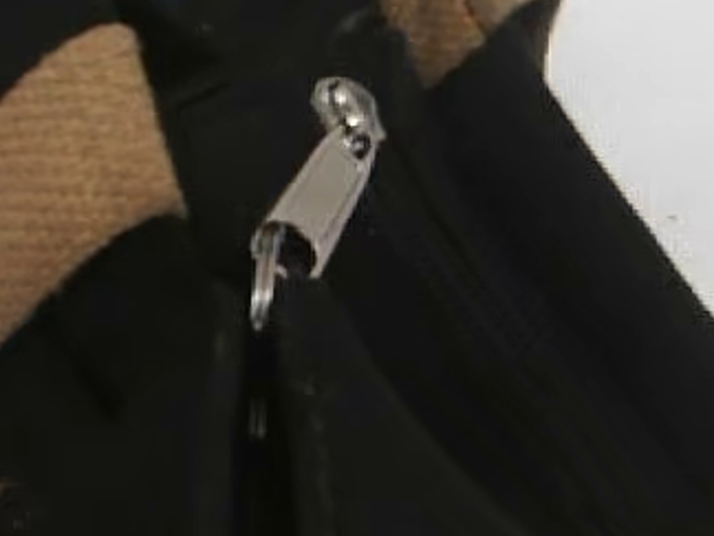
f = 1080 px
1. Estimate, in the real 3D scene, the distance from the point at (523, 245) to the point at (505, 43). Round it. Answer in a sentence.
It's about 3 centimeters.
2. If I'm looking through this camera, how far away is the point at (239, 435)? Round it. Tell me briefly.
Looks like 9 centimeters.
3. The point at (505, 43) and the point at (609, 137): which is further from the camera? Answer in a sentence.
The point at (609, 137) is further away.
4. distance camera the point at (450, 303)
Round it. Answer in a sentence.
Its depth is about 15 centimeters.
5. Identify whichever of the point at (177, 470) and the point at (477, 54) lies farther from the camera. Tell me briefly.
Farther: the point at (477, 54)
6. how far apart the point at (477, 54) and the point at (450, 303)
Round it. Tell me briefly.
~4 centimeters
